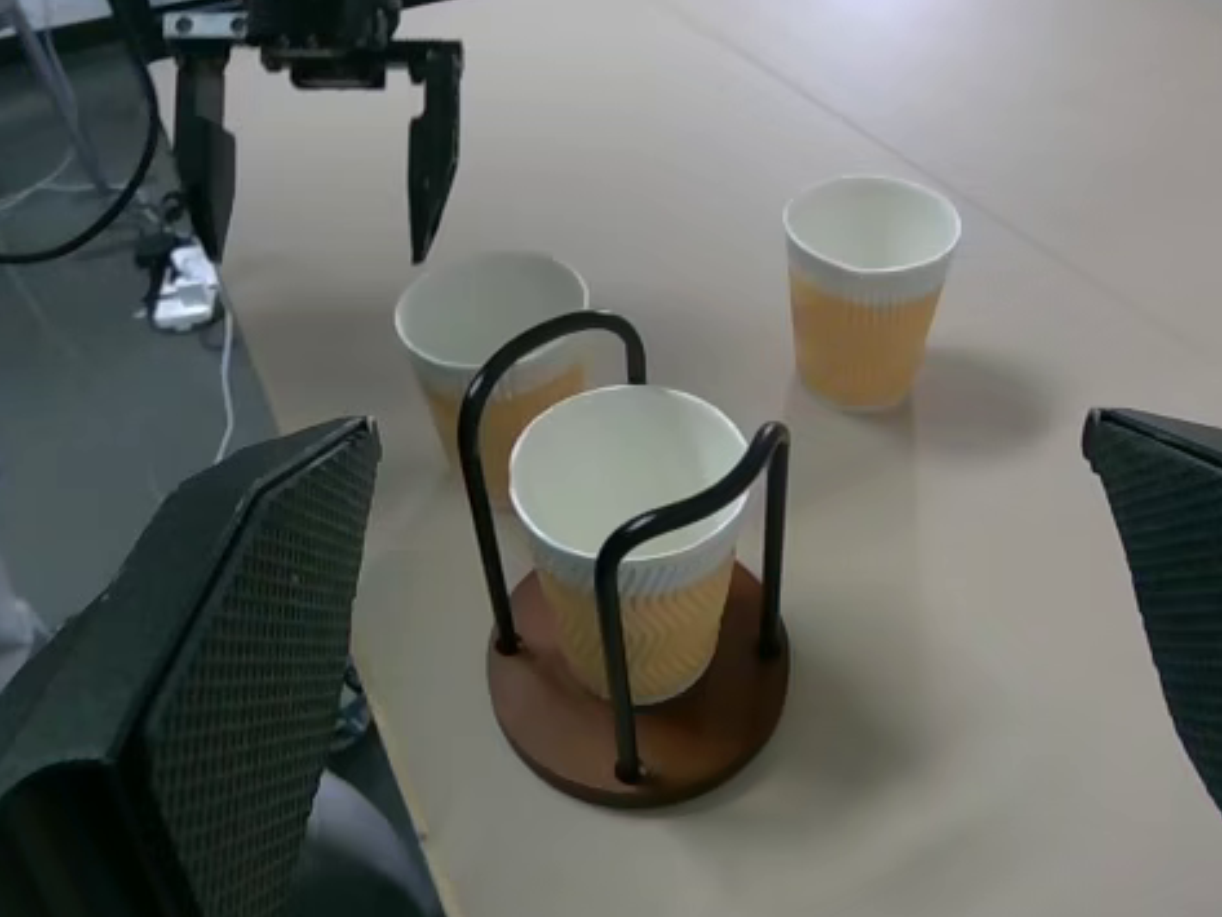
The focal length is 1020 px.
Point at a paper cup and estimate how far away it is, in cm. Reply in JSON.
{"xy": [869, 238], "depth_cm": 44.3}
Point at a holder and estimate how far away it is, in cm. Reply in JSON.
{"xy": [701, 734], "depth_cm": 32.6}
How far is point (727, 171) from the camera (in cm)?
60.1
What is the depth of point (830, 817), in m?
0.311
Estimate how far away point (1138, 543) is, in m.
0.095
